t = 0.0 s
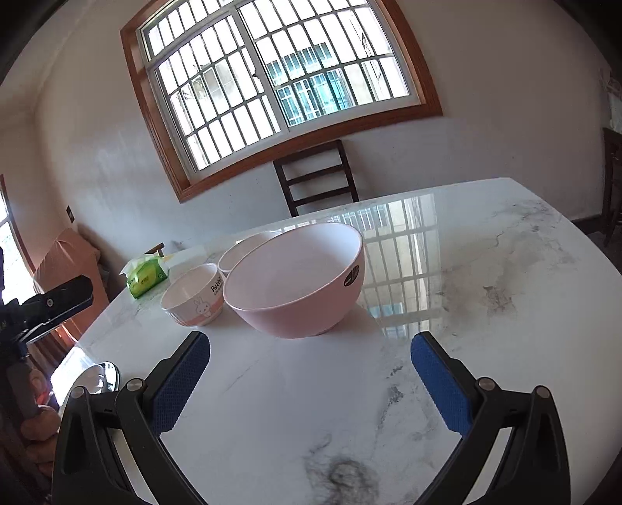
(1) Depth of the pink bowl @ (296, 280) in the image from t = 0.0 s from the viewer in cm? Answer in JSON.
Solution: {"value_cm": 29.1}
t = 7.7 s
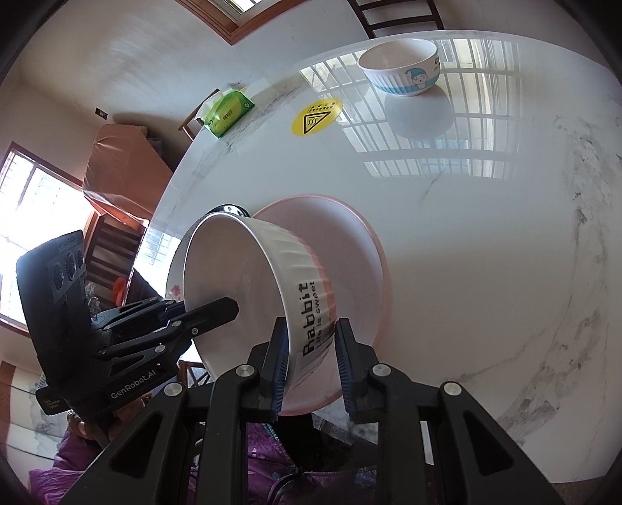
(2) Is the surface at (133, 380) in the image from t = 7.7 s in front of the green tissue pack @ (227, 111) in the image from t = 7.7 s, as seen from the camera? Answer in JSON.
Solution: {"value": true}
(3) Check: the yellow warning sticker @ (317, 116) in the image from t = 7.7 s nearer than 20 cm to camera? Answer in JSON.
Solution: {"value": false}
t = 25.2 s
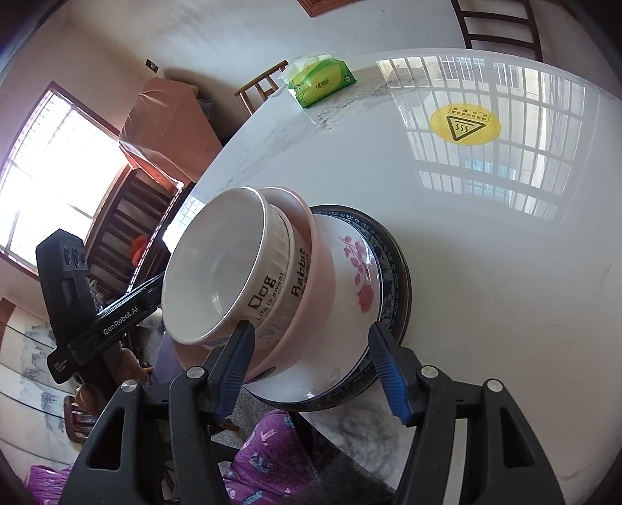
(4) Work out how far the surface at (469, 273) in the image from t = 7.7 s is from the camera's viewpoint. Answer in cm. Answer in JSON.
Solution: {"value_cm": 15.9}
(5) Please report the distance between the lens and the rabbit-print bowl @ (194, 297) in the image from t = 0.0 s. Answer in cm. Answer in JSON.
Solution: {"value_cm": 29.5}
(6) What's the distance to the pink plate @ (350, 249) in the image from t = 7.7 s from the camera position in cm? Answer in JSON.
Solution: {"value_cm": 16.0}
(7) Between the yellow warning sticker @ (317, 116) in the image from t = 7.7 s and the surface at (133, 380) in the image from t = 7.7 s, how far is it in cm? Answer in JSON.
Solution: {"value_cm": 40.3}
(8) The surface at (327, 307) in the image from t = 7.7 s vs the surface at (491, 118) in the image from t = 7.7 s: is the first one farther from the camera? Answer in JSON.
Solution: {"value": false}
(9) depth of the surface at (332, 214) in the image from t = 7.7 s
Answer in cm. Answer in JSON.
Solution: {"value_cm": 16.0}
